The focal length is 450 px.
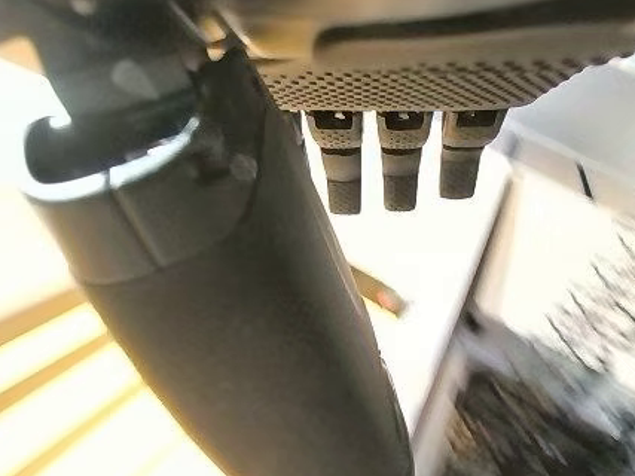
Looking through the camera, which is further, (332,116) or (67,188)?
(332,116)

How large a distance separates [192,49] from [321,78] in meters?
0.025

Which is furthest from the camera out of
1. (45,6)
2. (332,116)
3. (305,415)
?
(332,116)

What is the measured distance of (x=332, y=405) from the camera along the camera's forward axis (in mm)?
72

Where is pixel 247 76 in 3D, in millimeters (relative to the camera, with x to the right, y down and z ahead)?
(-8, -19, 57)

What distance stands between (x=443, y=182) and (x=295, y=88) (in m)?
0.104

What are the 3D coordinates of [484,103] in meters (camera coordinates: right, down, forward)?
(0.030, -0.024, 0.081)

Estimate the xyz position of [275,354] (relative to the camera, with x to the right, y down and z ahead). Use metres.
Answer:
(-0.006, 0.017, 0.064)

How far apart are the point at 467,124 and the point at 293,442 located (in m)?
0.102

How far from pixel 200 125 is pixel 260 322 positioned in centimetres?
2.5

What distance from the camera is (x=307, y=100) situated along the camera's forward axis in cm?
8.8

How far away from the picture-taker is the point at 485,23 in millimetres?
53

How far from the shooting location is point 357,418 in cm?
7.6

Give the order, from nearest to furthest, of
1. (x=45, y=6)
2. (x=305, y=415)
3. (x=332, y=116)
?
(x=45, y=6), (x=305, y=415), (x=332, y=116)

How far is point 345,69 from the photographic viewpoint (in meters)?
0.069

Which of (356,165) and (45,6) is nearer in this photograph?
(45,6)

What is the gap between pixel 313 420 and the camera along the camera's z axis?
2.82 inches

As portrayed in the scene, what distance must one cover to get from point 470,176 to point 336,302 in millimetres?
117

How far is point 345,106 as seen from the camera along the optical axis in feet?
0.298

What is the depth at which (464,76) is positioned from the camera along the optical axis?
0.225 feet

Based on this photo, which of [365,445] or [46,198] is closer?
[46,198]

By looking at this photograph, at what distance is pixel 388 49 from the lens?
6.1cm

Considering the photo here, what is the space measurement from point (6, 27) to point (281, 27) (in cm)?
2.7
